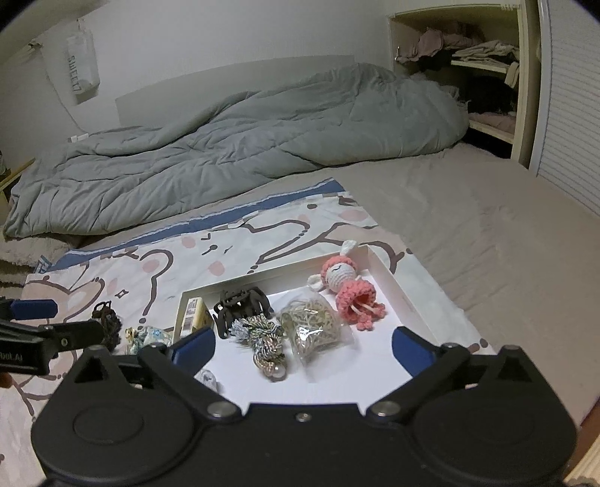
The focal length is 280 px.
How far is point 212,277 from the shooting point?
0.50m

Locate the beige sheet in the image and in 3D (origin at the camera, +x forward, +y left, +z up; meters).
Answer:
[488, 232], at (0.516, -0.399, 0.061)

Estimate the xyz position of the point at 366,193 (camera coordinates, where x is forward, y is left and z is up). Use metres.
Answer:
(0.691, -0.155, 0.171)

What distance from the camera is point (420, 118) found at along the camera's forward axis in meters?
0.87

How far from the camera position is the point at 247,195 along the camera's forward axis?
77.9cm

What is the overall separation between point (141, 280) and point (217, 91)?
0.96m

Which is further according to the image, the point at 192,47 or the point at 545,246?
the point at 192,47

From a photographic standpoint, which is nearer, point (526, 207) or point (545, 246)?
point (545, 246)

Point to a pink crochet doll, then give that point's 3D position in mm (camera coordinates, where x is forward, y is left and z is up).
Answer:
[349,285], at (367, -58, -33)

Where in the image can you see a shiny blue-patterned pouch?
(150, 335)

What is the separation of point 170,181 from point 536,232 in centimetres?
99.2

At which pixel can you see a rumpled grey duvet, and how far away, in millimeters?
[244, 142], 799 millimeters

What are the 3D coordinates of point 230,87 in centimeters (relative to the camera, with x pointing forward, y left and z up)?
(104.8, 33.9, 77.4)

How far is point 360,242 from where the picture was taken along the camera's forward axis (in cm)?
50.6

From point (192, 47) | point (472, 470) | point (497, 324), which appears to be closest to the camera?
point (472, 470)

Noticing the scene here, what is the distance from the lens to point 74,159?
73.7 cm

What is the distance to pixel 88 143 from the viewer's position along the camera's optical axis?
0.78 m

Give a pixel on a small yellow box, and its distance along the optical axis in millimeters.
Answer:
(193, 315), 362 millimeters

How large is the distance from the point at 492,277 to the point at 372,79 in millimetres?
999

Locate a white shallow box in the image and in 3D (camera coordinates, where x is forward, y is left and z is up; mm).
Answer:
[389, 286], at (393, -121, -38)

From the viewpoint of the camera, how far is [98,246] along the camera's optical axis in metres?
0.67

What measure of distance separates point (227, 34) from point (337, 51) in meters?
0.53

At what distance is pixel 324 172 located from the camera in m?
0.82
